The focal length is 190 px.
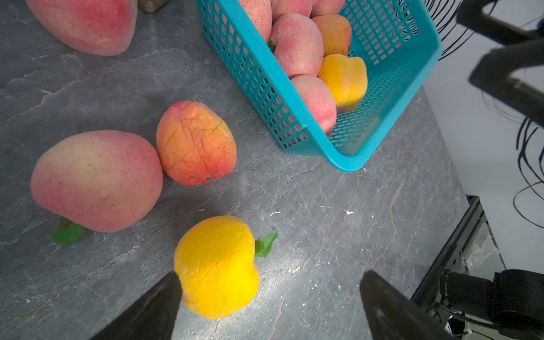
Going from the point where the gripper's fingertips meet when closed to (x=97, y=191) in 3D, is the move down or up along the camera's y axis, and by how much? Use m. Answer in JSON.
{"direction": "up", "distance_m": 0.039}

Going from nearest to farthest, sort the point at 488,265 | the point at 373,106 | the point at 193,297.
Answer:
the point at 193,297
the point at 373,106
the point at 488,265

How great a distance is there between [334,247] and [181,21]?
34.9 centimetres

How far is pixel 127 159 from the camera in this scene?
0.436 feet

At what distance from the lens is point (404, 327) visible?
0.216 feet

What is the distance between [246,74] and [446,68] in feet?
1.886

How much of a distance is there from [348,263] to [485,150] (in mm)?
504

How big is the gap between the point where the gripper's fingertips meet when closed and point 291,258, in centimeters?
16.4

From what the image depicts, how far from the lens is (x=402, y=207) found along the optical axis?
0.370 meters

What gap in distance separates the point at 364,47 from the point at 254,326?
47.3 cm

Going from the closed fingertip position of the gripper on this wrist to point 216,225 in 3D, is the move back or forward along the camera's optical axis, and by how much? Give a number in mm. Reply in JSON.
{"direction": "forward", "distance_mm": 58}

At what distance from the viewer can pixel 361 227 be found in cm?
31.3

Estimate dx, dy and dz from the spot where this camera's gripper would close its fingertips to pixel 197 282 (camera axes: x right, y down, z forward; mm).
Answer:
(-54, 26, 46)

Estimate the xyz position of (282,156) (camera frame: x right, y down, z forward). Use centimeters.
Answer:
(1.8, -2.1, 26.7)

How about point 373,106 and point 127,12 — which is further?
point 373,106

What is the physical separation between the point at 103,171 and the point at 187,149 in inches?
2.13

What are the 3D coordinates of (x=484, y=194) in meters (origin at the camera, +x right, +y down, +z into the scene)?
(0.578, 0.056, 0.512)

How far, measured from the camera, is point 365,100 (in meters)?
0.295

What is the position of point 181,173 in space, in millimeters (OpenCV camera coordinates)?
(-74, 1, 160)

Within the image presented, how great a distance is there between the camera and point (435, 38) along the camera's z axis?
1.030ft

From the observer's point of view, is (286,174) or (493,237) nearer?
(286,174)

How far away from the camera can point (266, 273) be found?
22.9 cm

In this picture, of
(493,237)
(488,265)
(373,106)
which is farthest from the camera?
(493,237)

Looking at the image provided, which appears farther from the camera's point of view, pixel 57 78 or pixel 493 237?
pixel 493 237

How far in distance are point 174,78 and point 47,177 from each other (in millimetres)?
149

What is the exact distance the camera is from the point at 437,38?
0.314 m

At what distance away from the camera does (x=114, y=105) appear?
18.9cm
